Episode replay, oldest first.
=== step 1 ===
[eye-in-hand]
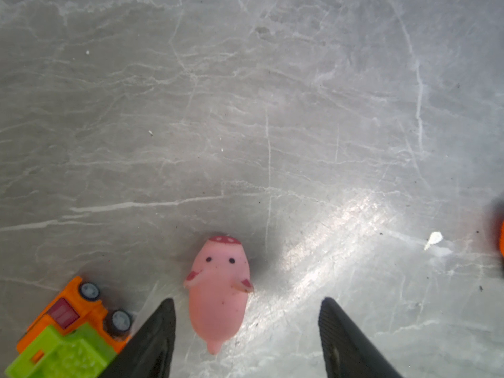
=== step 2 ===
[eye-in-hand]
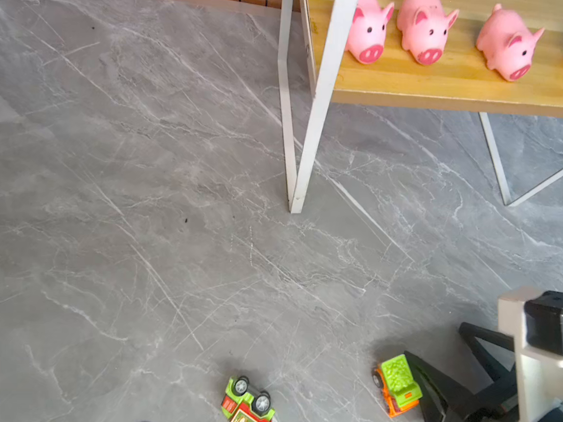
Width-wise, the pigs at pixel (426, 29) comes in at 3.9 cm.
